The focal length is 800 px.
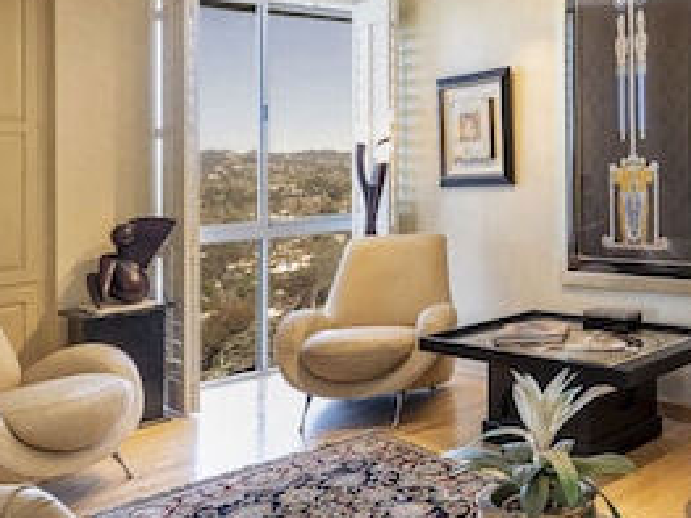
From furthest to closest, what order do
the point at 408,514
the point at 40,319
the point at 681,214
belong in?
the point at 40,319
the point at 681,214
the point at 408,514

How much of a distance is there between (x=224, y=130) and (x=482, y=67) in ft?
6.04

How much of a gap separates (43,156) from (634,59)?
3.46 m

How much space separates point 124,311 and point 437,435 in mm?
1932

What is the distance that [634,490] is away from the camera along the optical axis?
3.13 m

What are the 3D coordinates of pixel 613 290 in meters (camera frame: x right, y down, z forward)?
(1.54, 0.18, 4.36)

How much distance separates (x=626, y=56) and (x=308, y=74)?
2.70 meters

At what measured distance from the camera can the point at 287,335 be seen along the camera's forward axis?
452cm

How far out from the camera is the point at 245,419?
190 inches

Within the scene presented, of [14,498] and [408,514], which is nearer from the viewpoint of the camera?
[14,498]

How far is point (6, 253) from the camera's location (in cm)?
515

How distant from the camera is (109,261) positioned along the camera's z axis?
4993mm

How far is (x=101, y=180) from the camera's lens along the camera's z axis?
531cm

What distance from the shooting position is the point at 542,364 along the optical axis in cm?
338

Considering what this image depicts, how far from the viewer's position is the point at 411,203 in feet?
19.6

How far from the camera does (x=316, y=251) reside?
6.22m

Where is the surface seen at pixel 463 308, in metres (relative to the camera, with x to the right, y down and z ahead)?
(0.85, 0.35, 5.56)

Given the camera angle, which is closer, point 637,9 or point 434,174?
point 637,9

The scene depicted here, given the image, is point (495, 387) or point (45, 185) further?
point (45, 185)

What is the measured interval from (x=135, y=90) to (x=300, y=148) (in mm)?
1222

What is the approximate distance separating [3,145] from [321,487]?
2921mm

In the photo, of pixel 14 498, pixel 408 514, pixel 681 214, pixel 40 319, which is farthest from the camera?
pixel 40 319

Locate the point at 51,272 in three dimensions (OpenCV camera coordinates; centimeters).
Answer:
(-163, 8, 521)
